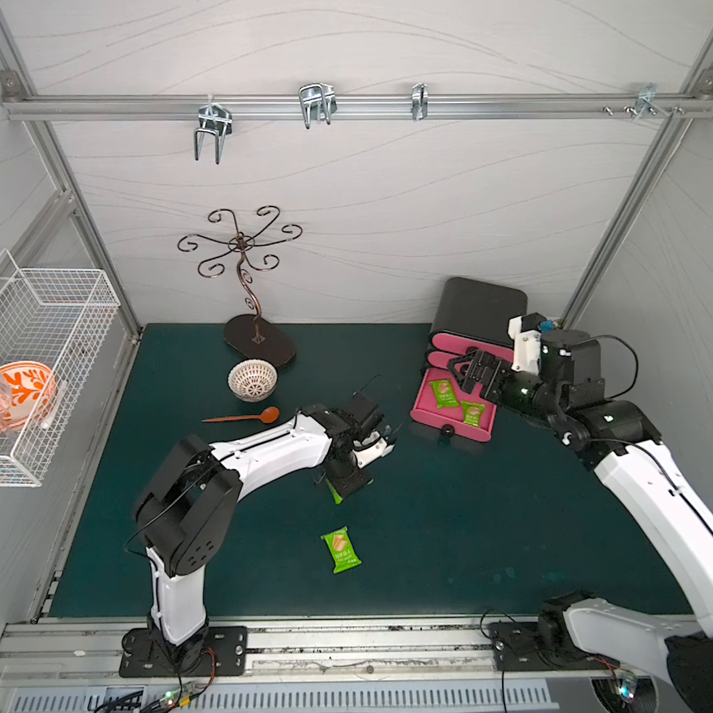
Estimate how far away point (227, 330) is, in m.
1.214
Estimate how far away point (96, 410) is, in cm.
111.6
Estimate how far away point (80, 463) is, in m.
1.032
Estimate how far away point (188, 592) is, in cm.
57.6
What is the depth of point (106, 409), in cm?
112.9
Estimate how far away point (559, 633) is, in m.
0.668
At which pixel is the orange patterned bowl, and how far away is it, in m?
(32, 387), 0.686 m
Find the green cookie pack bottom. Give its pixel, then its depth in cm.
(339, 544), 85.6 cm
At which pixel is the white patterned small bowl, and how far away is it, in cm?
(251, 381), 110.4 cm
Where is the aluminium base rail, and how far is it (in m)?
(50, 655), 0.757 m
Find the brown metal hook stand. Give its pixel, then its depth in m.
(257, 337), 1.191 m
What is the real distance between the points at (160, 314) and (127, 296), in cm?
9.4
